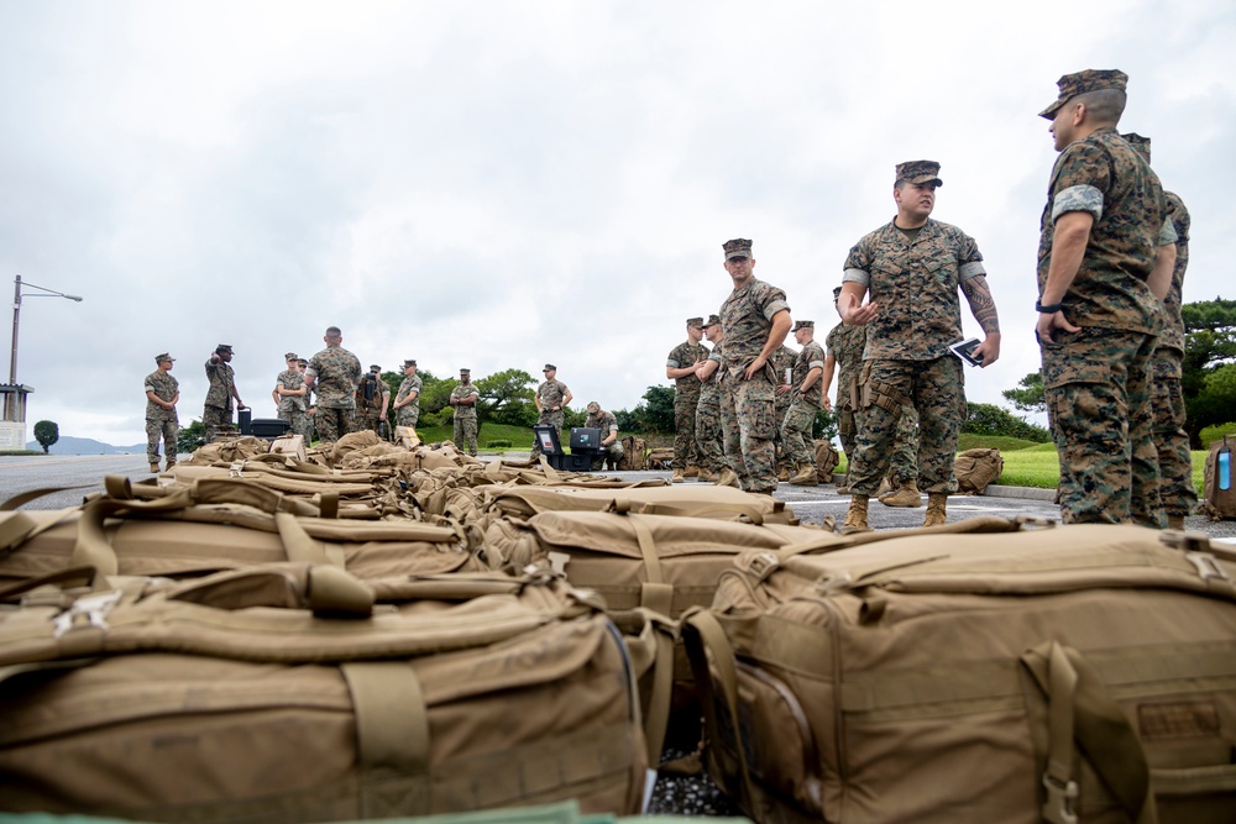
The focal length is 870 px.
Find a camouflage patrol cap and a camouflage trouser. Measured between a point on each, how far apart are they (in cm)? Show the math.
Camouflage patrol cap: pixel (1084, 85), depth ≈ 268.1 cm
Camouflage trouser: pixel (1104, 425), depth ≈ 246.4 cm
Offset across the image ≈ 104.6 cm
Depth offset = 268.1 - 246.4 = 21.7 cm
Straight-line distance = √(offset across the image² + depth offset²) = √(104.6² + 21.7²) = 106.8 cm
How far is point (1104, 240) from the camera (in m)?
2.580
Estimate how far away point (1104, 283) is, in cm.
253.9
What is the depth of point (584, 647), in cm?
105.7
